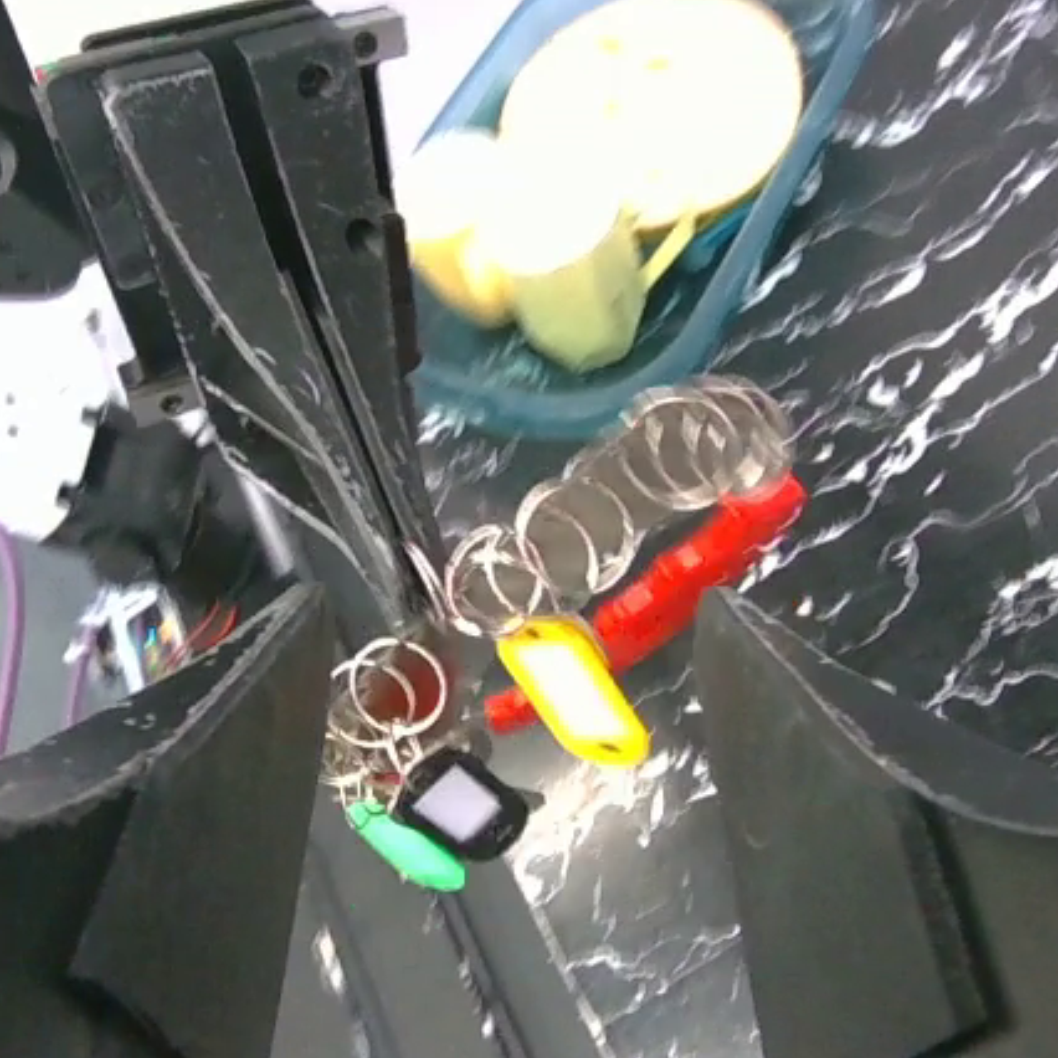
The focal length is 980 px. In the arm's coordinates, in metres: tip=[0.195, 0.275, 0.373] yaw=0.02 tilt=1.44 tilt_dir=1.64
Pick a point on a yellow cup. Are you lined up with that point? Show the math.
Yellow cup: pixel (579, 269)
Going straight down, the gripper lands at: (629, 745)
Offset right in the picture: about -0.048 m
Offset up in the picture: about 0.306 m
Picture right, in the arm's axes = (cos(yaw), sin(yaw)) = (cos(0.02), sin(0.02)) = (1.000, 0.020)
Picture up, in the arm's axes = (-sin(yaw), cos(yaw)) = (-0.020, 1.000)
Move = offset right * picture right + offset up * picture up = -0.048 * (1.000, 0.020) + 0.306 * (-0.020, 1.000) = (-0.054, 0.305) m
New position = tip + move = (0.195, 0.275) + (-0.054, 0.305) = (0.141, 0.580) m
Distance to move = sqrt((-0.054)^2 + 0.305^2) = 0.310 m
Lined up (within 0.02 m)? 0.310 >= 0.02, so no
